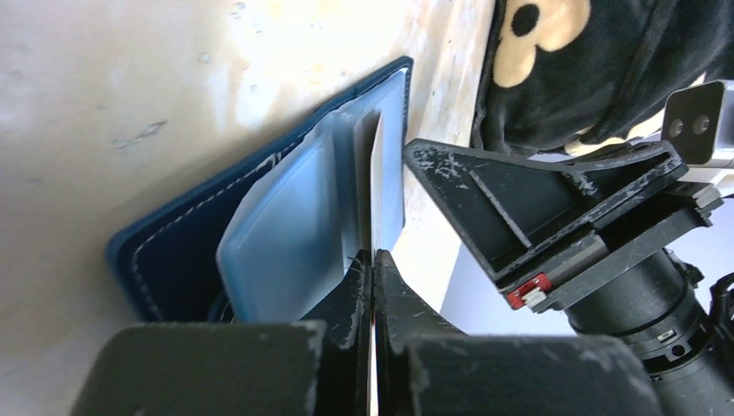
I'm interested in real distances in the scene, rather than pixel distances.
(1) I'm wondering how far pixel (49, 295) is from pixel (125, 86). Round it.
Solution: Approx. 4 cm
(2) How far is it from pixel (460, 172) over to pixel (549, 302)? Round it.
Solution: Approx. 7 cm
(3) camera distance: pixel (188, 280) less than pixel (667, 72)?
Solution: Yes
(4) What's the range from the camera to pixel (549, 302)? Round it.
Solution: Approx. 17 cm
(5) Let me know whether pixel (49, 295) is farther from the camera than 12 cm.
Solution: No
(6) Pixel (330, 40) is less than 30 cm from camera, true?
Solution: Yes
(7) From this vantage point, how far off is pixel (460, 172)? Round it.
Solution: Approx. 19 cm
